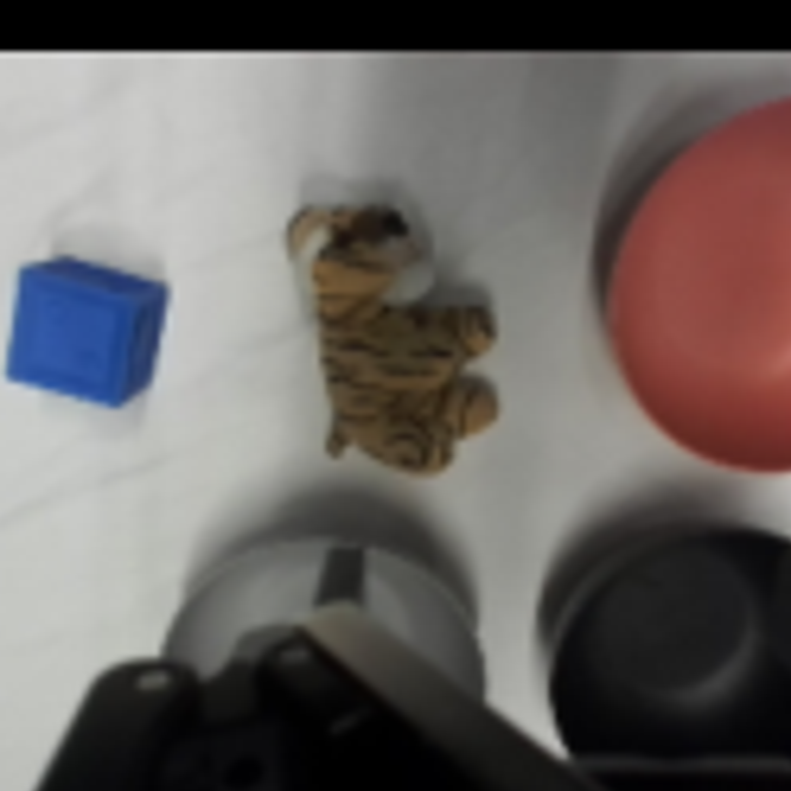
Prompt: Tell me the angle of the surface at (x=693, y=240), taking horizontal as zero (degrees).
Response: About 9°

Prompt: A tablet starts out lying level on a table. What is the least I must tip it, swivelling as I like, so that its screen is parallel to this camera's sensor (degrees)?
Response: About 11°

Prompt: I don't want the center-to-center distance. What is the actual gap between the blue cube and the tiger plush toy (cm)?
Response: About 7.1 centimeters

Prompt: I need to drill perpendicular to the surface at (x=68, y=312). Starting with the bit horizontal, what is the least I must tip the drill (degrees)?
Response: About 89°

